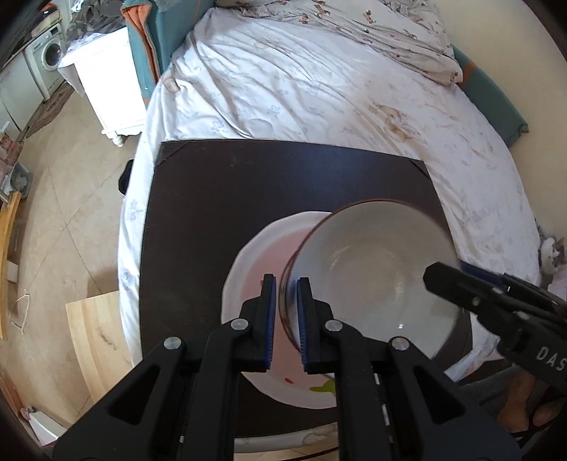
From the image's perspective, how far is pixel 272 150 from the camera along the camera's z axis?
306 mm

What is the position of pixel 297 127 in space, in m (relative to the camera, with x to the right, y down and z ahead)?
(0.022, -0.169, 0.337)

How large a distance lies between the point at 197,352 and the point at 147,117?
383mm

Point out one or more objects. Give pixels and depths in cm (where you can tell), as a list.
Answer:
- plate [262,255]: 20.5 cm
- white nightstand [106,81]
- white floral sheet [319,88]: 40.4 cm
- wooden plank [95,336]
- washing machine [50,57]

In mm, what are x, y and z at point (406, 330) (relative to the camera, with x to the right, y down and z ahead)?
(86, 72, 124)

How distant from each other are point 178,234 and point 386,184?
31.5 centimetres

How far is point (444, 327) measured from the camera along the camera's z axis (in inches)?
4.37

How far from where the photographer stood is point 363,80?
456mm

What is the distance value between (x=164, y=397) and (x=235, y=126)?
1.122 feet

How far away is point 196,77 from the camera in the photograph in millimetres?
343

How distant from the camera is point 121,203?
676 mm

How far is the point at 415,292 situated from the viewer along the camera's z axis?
0.131 m

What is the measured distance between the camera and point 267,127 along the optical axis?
32.6 centimetres

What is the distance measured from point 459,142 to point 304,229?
60.0 centimetres

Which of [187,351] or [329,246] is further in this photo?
[329,246]

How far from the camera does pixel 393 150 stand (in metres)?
0.372

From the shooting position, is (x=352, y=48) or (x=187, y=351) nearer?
(x=187, y=351)

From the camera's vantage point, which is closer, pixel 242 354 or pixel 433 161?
pixel 242 354
